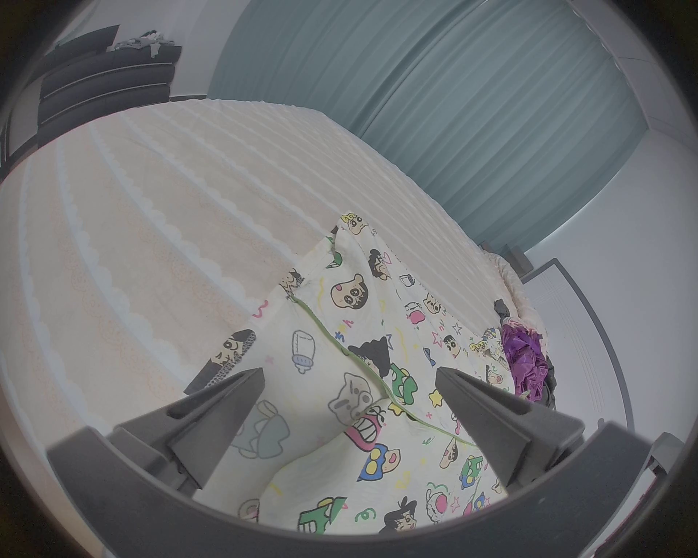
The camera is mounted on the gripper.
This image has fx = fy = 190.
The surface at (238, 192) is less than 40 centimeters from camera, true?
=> Yes
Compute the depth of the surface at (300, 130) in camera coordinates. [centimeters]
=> Roughly 49.3 centimeters from the viewpoint.
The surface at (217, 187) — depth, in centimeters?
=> That's 19.8 centimeters.
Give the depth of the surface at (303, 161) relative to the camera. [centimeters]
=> Somewhere near 36.6 centimeters.
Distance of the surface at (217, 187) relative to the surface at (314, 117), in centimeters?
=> It's about 85.9 centimeters.
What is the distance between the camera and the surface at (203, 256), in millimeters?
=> About 148 millimeters from the camera.
